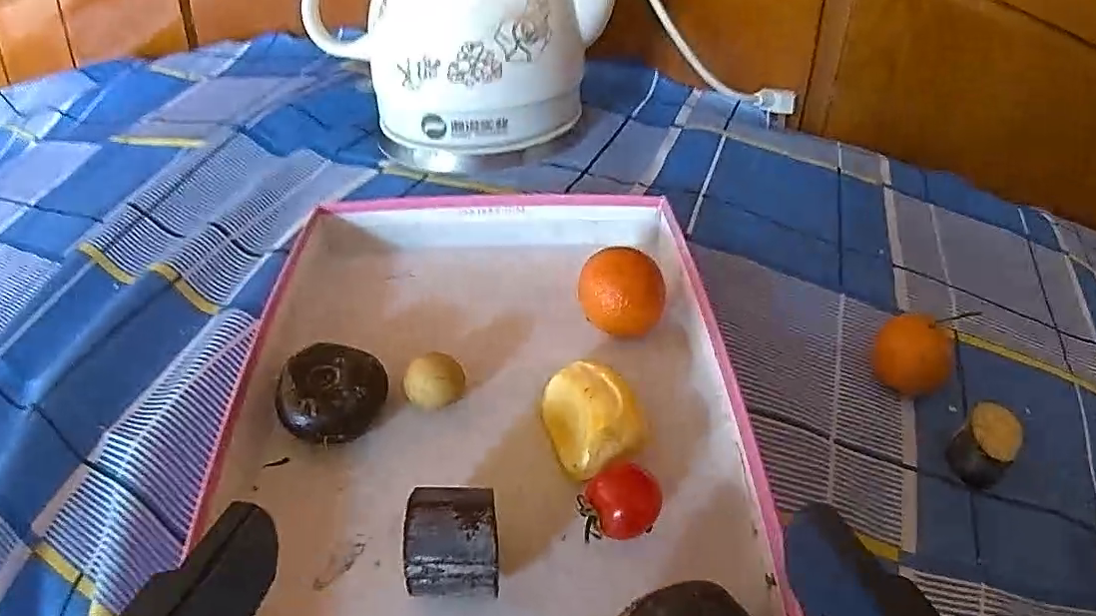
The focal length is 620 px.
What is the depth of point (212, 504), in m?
0.187
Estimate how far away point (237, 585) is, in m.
0.086
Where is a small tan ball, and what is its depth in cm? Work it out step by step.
Pixel: (432, 380)
Edge pixels: (404, 391), (463, 371)
Size in the image = √((463 - 404)² + (391 - 371)²) = 62 px
Real size ≈ 2.4 cm
Depth = focal length × real size / size in the image = 620 × 2.4 / 62 = 24.0 cm
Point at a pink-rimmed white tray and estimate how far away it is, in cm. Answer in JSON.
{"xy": [689, 404], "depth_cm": 24.8}
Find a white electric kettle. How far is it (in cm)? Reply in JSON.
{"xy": [475, 46], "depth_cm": 34.1}
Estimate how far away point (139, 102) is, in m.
0.553
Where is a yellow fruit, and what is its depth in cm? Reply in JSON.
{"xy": [592, 415], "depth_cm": 21.6}
